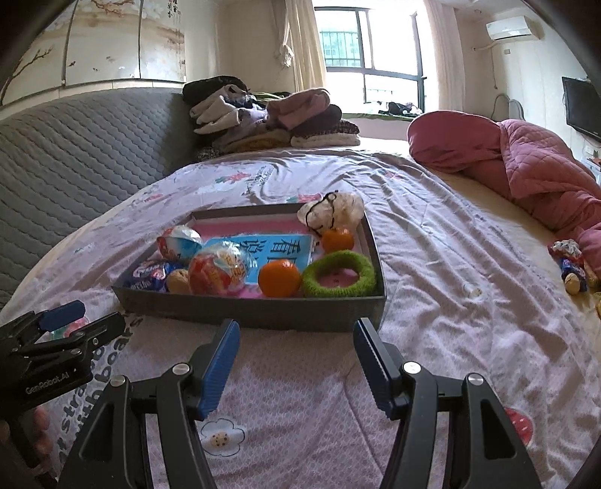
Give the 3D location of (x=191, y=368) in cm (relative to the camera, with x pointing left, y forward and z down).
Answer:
(3.9, 7.2, 3.8)

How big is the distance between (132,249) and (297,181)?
1.357 feet

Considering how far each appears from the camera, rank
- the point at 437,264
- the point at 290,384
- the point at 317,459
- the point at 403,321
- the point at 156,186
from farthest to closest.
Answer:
the point at 156,186, the point at 437,264, the point at 403,321, the point at 290,384, the point at 317,459

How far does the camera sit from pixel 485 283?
0.659 ft

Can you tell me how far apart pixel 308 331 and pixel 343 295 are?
0.141ft

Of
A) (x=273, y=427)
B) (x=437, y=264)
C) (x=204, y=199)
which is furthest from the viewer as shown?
(x=204, y=199)

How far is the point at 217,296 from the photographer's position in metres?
0.185

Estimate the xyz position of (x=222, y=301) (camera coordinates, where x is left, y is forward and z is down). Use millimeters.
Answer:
(63, 186, 32)

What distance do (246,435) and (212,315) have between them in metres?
0.112

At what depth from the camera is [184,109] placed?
1.102 meters

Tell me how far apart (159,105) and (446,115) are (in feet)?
4.588

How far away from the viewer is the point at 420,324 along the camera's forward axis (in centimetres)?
17.4

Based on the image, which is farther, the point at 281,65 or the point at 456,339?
the point at 281,65

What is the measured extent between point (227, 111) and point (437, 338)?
143.6 centimetres

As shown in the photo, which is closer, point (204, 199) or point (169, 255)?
point (169, 255)

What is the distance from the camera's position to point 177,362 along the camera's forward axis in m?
0.164

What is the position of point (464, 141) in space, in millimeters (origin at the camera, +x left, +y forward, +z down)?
(-559, 544, -409)

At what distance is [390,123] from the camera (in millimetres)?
2281

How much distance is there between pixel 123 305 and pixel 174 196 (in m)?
0.437

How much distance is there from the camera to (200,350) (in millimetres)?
86

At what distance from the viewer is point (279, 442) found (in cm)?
11.3

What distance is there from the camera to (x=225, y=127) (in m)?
1.114

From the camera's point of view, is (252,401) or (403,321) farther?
(403,321)
